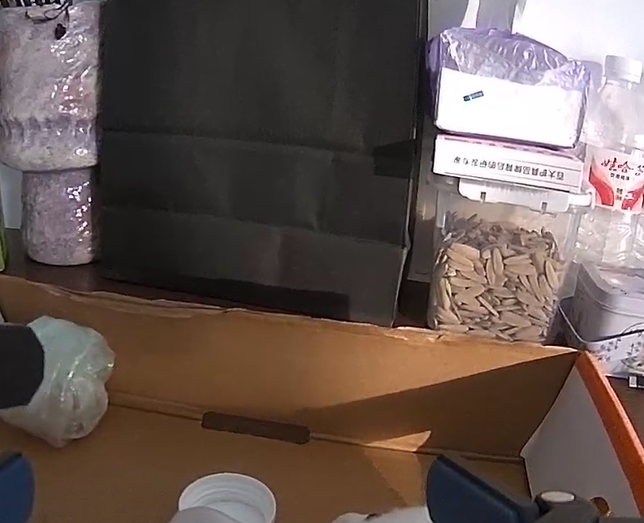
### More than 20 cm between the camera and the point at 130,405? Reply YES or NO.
YES

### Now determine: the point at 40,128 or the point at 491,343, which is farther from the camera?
point at 40,128

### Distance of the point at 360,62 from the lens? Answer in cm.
40.7

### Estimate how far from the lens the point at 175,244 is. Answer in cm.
48.4

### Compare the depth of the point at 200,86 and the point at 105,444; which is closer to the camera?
point at 105,444

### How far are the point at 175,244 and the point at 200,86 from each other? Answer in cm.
13.0

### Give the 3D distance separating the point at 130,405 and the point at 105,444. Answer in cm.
3.5

